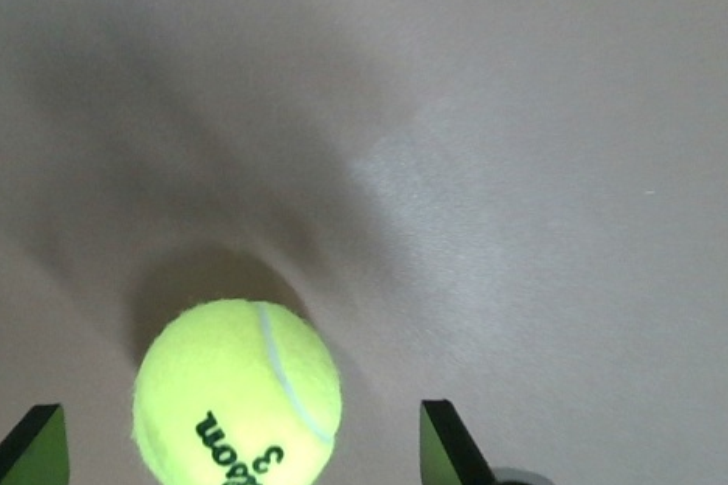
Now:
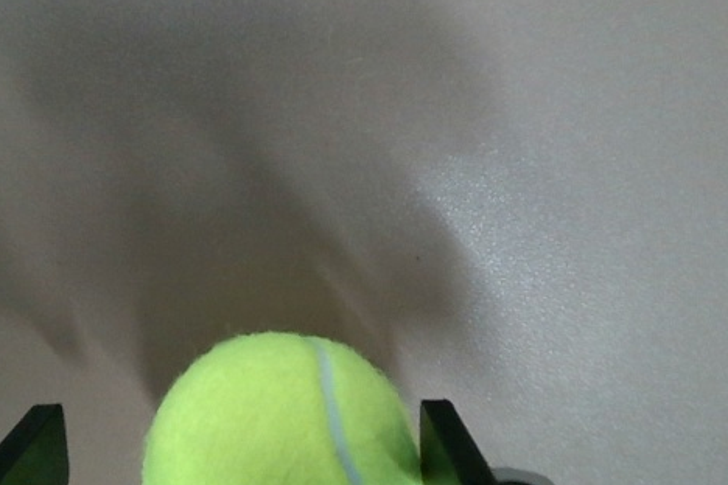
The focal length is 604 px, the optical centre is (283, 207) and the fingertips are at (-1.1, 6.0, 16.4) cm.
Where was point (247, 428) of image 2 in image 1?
[210, 362]
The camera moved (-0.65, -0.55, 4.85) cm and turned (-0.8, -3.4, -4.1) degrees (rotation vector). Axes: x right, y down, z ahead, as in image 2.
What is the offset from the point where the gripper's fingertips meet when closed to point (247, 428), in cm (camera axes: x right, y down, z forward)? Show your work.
Match in image 1: (210, 362)
Lens distortion: small
Without the rotation = (210, 362) rotated by (0.8, 3.4, 4.1) degrees = (236, 348)
Parallax in y = 348 - 428 = -80 px
Pixels from centre = 348 - 207 = 141 px
Depth = (focal length × move down - pixels from centre × move ahead) / parallax = (604 × (-0.55) - 141 × 4.85) / (-80) = (-332.2 - 683.85) / (-80) = -1016.05 / (-80) = 12.7 cm
Right of the camera = (x - centre x) × depth / focal length = (247 - 283) × 12.7 / 604 = -0.8 cm
Down from the camera = (y - centre y) × depth / focal length = (428 - 207) × 12.7 / 604 = 4.6 cm
Offset = (right, down, depth) - fingertips = (-0.8, 4.6, 12.7) - (-1.1, 6.0, 16.4) = (0.3, -1.4, -3.7) cm
If I closed now, would that point be between the fingertips? maybe
